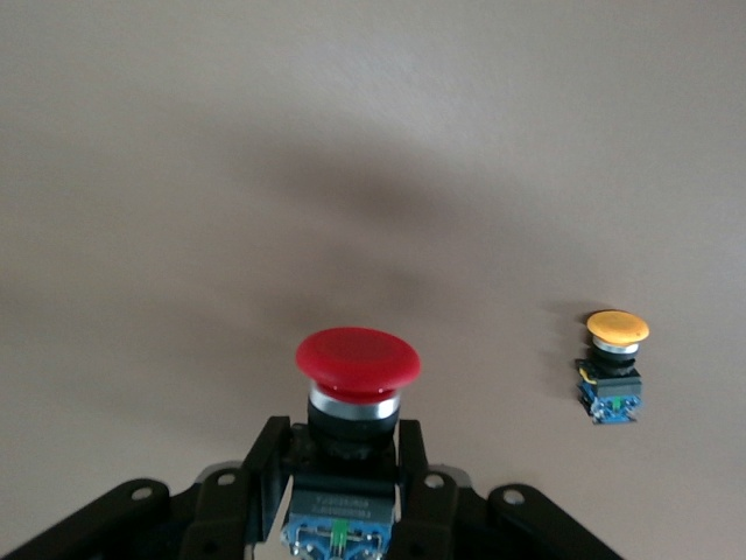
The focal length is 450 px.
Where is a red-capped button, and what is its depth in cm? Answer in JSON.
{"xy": [358, 364], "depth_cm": 13.4}
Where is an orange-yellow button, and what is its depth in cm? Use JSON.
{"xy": [618, 327], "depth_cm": 31.1}
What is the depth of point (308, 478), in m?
0.135
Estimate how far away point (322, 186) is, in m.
0.308
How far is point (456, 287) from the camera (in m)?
0.330
